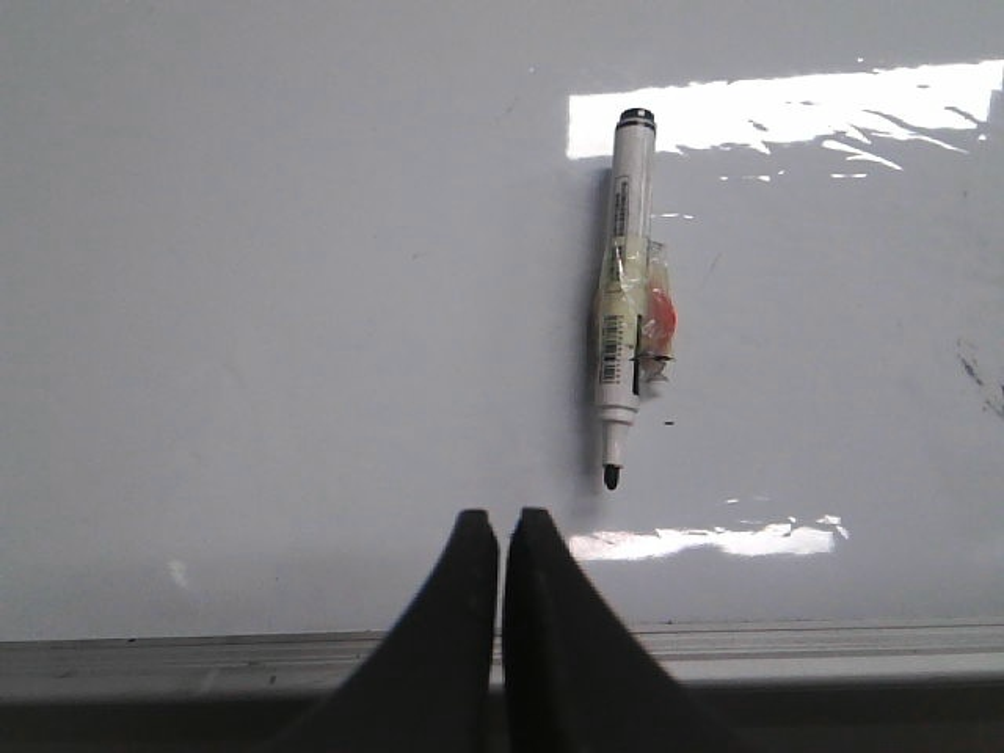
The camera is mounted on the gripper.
* **the white marker width estimate:** 1.6 centimetres
* **the white marker overall length:** 13.5 centimetres
* **distance between the white marker near (623, 298) and the whiteboard near (283, 316):** 12.3 centimetres
